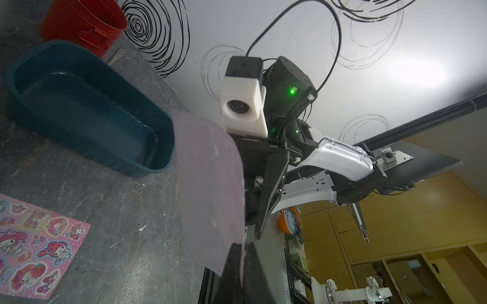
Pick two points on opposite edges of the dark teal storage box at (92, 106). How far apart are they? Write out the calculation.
Actual size ≈ 16.5 cm
Edge pixels: (72, 149), (111, 68)
Apparent size = √((111 − 72)² + (149 − 68)²) = 90 px
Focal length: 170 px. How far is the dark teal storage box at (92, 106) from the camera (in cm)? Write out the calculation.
Depth = focal length × actual size ÷ apparent size = 170 × 16.5 ÷ 90 = 31.2 cm
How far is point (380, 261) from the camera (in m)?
2.536
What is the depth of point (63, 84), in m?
0.308
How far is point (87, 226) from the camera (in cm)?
26.6
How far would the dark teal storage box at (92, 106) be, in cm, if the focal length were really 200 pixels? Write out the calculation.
Depth = focal length × actual size ÷ apparent size = 200 × 16.5 ÷ 90 = 36.7 cm
